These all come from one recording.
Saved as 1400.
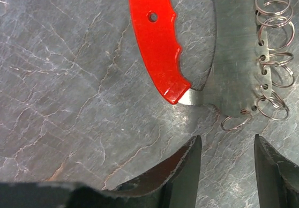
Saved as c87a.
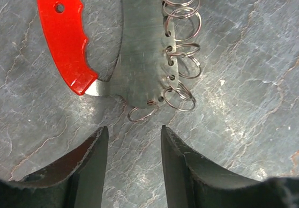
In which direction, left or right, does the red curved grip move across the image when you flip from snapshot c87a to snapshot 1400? right
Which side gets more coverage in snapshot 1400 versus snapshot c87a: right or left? left
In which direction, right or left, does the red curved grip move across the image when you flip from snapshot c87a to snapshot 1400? right
